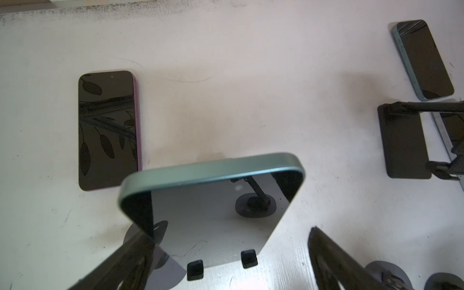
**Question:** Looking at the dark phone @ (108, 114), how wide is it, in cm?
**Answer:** 7.3

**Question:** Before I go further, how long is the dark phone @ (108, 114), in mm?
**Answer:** 146

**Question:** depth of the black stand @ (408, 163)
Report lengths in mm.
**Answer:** 253

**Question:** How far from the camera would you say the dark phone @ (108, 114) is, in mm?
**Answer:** 215

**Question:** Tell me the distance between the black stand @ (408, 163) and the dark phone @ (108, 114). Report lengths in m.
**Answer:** 0.447

